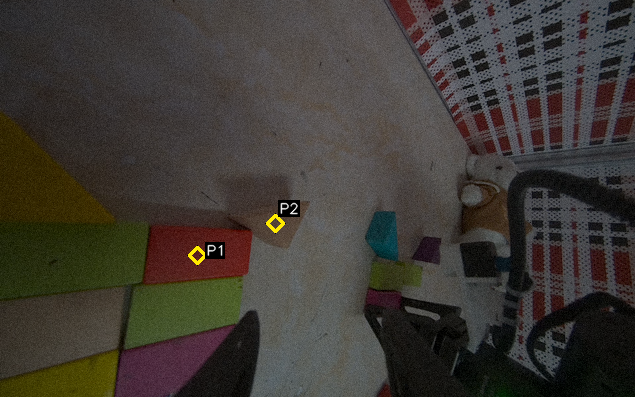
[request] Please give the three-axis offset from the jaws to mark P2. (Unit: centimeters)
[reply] 3.2 to the left, then 0.1 up, then 7.0 forward
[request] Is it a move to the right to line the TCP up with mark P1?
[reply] No
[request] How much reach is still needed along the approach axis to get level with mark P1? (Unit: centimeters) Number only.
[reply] 4.4
